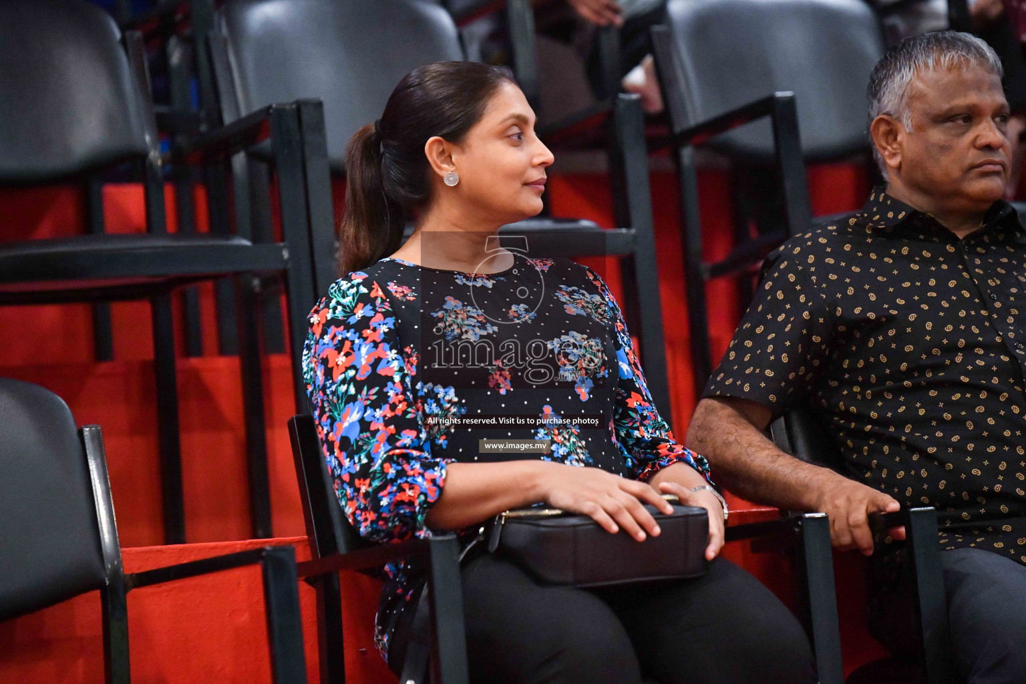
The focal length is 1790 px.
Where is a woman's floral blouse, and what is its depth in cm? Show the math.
Location: (466, 373)
Endpoints: (318, 421), (635, 357)
Size in pixels = sqrt((635 - 318)^2 + (421 - 357)^2) = 323 px
True size: about 42.9 cm
Depth = focal length * true size / size in pixels = 1790 * 42.9 / 323 = 237.7 cm
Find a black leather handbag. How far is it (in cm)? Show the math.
Location: (601, 549)
Endpoints: (488, 544), (704, 549)
Size in pixels = sqrt((704 - 488)^2 + (549 - 544)^2) = 216 px
True size: about 26.0 cm
Depth = focal length * true size / size in pixels = 1790 * 26.0 / 216 = 215.5 cm
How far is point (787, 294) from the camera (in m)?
2.62
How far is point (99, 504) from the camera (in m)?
2.37
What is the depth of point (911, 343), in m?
2.57
